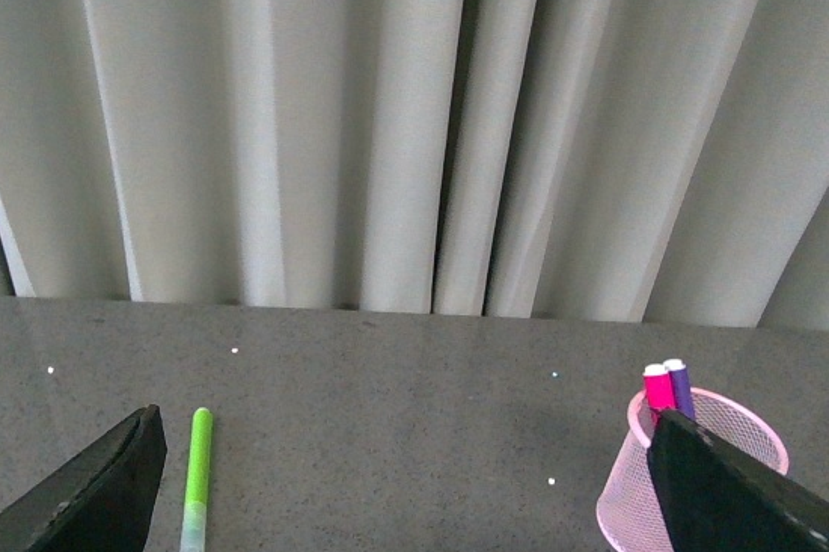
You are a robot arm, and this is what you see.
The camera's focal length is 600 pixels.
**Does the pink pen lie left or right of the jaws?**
right

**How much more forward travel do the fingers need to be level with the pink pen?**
22.3 centimetres

